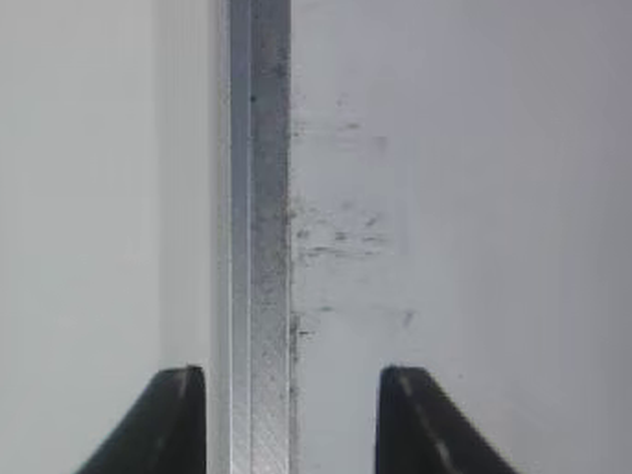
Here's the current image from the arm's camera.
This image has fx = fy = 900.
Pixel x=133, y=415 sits 10.1 cm from the camera.
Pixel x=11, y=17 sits 21.4 cm from the camera.
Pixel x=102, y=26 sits 22.0 cm from the camera.
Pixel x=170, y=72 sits 22.6 cm from the camera.
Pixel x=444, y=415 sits 10.3 cm from the camera.
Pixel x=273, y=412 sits 24.2 cm from the camera.
